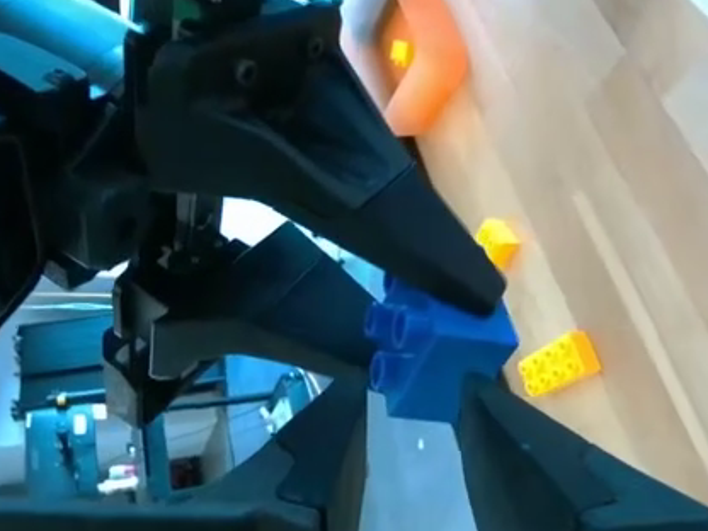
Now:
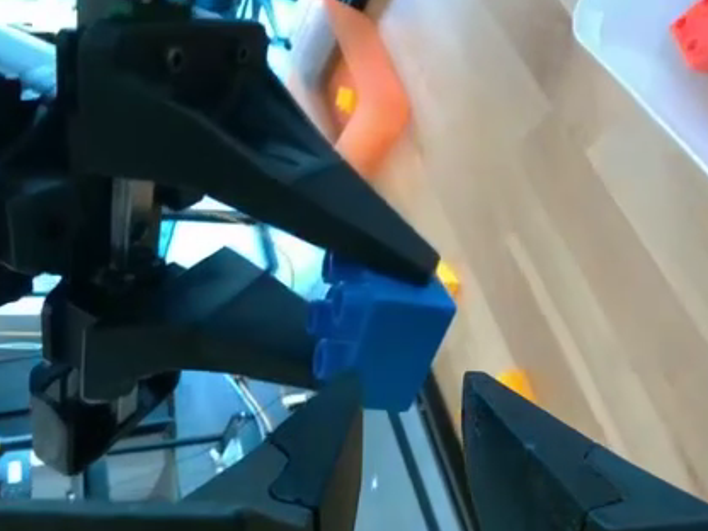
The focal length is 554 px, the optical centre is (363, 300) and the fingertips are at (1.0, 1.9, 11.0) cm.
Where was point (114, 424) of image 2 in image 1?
[176, 389]
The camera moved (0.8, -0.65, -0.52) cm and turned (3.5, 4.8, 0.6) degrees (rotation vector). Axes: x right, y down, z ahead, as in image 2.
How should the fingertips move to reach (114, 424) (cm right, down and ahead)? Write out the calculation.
Same point in image 1: (176, 389)
Lens distortion: small
Without the rotation = (176, 389) rotated by (-3.5, -4.8, -0.6) degrees = (121, 430)
Shift in x = 121 - 114 = 7 px, too small to triangulate
Depth ≈ 18.2 cm
Right of the camera = (x - centre x) · depth / focal length = (114 - 363) · 18.2 / 554 = -8.2 cm
Down from the camera = (y - centre y) · depth / focal length = (424 - 300) · 18.2 / 554 = 4.1 cm
From the fingertips = (right, down, depth) - fingertips = (-8.2, 4.1, 18.2) - (1.0, 1.9, 11.0) = (-9.2, 2.2, 7.2) cm
Would the fingertips close on that exact spot? no
